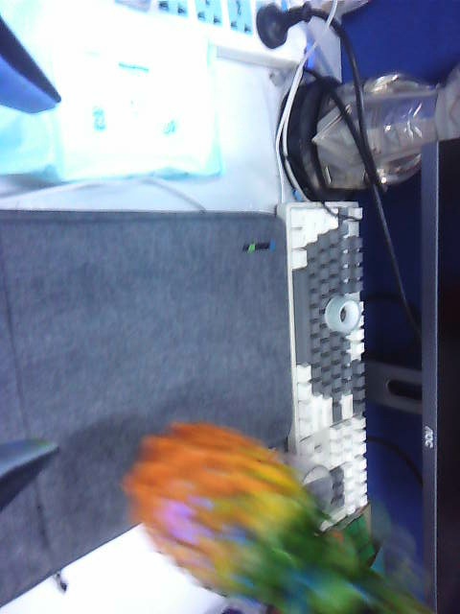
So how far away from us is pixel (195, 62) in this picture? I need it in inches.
14.2 inches

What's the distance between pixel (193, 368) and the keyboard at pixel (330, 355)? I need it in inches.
8.5 inches

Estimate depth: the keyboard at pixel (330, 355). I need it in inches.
22.0 inches

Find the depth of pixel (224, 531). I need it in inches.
10.2 inches

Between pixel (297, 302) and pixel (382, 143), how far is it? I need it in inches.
7.7 inches

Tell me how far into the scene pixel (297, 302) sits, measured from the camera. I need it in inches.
20.4 inches

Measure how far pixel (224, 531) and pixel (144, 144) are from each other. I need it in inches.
10.8 inches

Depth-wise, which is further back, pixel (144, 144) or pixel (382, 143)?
pixel (382, 143)

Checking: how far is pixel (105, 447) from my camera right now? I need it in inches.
14.2 inches

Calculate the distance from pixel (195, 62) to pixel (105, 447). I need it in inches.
12.8 inches

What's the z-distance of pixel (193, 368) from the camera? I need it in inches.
16.5 inches

